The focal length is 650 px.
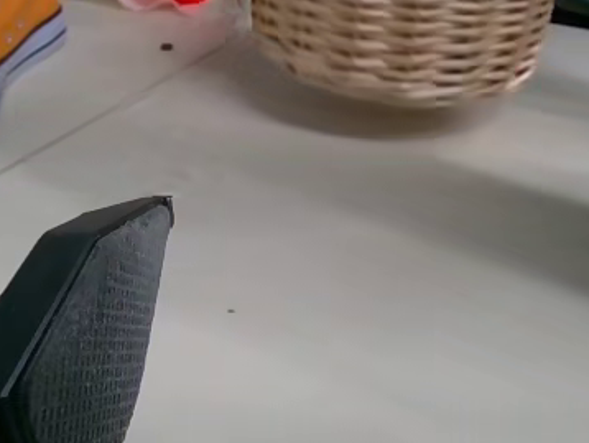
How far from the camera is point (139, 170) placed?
0.347 meters

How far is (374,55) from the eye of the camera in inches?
13.58

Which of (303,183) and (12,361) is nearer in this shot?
(12,361)

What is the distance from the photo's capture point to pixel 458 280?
0.285m

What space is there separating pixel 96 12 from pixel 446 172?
0.359 m

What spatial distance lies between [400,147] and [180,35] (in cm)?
23.2

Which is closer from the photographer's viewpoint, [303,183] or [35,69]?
[303,183]

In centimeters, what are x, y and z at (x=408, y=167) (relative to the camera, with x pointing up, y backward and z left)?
(3.1, -37.1, -6.6)

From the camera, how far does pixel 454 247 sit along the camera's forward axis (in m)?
0.306

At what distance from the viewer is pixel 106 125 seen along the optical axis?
0.388m

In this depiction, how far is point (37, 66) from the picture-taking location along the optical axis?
0.450m

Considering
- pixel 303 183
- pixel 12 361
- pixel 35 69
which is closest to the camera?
pixel 12 361

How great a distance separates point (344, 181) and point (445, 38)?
9.4 cm

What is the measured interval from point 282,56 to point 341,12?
5.1 cm

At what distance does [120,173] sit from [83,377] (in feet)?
0.928

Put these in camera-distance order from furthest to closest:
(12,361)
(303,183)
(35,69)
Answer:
(35,69) → (303,183) → (12,361)

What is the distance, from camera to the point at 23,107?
1.304 feet

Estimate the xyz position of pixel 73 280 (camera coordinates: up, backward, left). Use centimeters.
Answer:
(-0.6, -7.1, 2.3)

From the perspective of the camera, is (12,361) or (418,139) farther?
(418,139)

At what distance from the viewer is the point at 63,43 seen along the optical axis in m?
0.490

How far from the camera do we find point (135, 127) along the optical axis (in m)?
0.388

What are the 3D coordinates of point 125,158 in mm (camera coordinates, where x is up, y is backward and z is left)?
(34, -356, 91)

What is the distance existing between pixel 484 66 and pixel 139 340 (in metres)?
0.310
